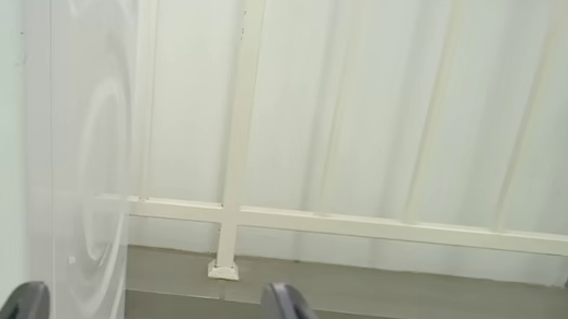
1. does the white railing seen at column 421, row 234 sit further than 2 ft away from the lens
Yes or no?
yes
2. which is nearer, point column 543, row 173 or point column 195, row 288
point column 195, row 288
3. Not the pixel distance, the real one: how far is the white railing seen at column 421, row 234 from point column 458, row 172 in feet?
0.6
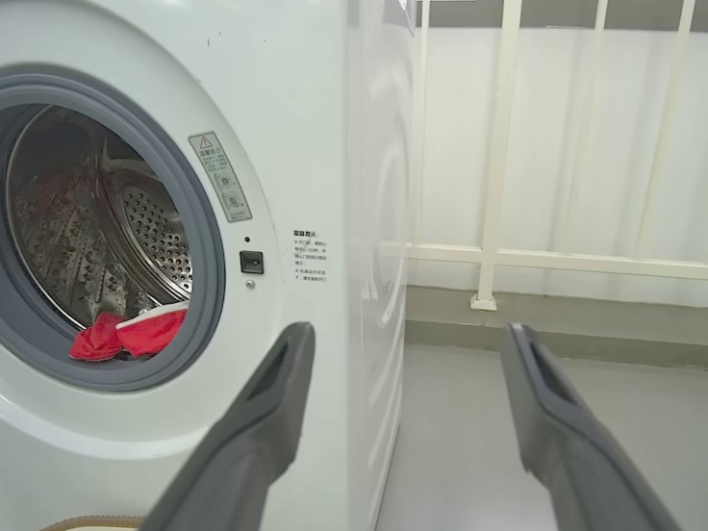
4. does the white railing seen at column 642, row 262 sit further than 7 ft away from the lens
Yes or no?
no
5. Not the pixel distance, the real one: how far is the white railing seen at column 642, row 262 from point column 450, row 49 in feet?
2.4
